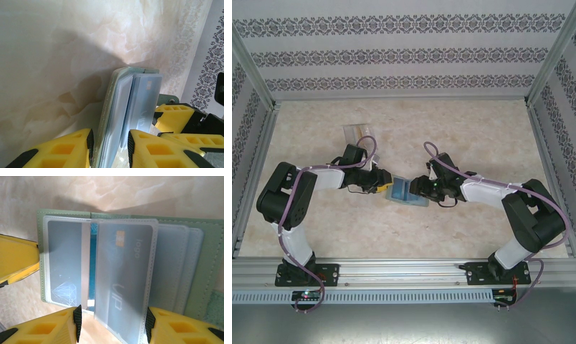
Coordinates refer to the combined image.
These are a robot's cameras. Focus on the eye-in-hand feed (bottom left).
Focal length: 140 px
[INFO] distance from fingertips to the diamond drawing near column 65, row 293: 7.2 cm.
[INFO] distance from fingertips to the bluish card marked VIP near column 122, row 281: 2.4 cm.
